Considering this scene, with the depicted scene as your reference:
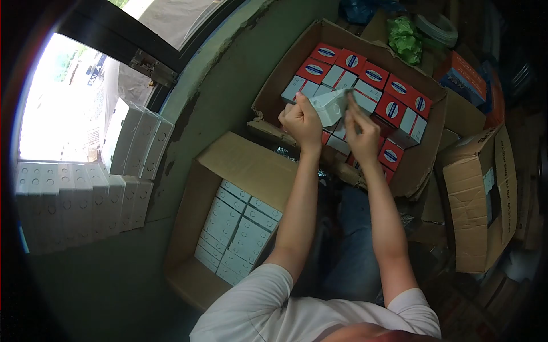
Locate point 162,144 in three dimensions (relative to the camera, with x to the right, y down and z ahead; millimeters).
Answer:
(-251, -66, 297)

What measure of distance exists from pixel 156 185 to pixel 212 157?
0.173 metres

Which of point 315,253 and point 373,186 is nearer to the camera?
point 373,186

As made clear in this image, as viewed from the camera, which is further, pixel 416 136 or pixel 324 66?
pixel 324 66

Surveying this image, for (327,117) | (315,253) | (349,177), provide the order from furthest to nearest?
(349,177) → (315,253) → (327,117)

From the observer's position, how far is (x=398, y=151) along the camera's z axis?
2.382ft

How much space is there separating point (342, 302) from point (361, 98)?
2.268ft

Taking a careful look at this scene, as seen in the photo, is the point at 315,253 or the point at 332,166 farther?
the point at 332,166

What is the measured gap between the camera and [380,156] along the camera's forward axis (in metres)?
0.753

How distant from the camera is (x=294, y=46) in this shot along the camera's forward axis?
512mm

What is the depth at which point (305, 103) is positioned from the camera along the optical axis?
29.7 centimetres

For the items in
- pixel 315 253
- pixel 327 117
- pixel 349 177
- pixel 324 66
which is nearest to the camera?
pixel 327 117

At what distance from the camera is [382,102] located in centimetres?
59.4

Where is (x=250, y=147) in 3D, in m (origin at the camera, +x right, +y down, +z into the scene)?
(-0.089, -0.077, 0.466)

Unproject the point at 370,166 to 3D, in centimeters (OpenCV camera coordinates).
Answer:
(17.6, -1.8, 32.5)

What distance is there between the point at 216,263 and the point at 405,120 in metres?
1.005

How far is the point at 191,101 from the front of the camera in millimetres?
322

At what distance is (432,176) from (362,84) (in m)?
0.482

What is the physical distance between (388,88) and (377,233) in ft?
2.030

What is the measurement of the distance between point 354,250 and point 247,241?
0.392 meters

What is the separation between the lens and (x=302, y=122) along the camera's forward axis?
309 mm

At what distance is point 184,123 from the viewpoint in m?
0.339

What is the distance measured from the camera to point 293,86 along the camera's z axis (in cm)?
66.2
